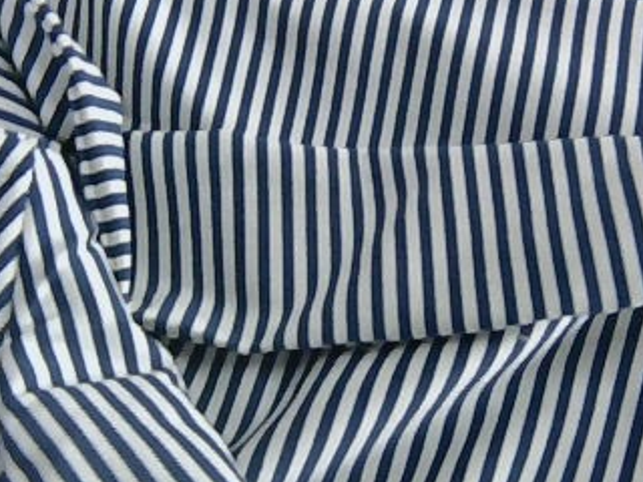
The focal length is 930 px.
52 cm — is the point at (392, 101) closer than that to the camera?
a: No b: Yes
b
distance from camera to the point at (398, 215)?
a: 44.7 cm b: 83.4 cm c: 24.0 cm d: 155.4 cm
c
what is distance of the point at (485, 314) to the camera
a: 45.5 cm b: 22.1 cm c: 10.8 cm d: 93.4 cm
b
Not the pixel distance, the real one: how far is the point at (398, 215) from the point at (17, 231)?
a: 9.5 cm b: 5.0 cm c: 1.4 cm d: 2.7 cm
a
how far away is the point at (485, 314) from the point at (75, 131)
a: 4.2 cm b: 7.1 cm c: 2.5 cm d: 11.9 cm
d
What depth does the camera see the point at (475, 406) at?
a: 22.5 cm b: 33.3 cm
a
Is the point at (559, 298) in excess of 28 cm from the lens?
a: Yes b: No
b
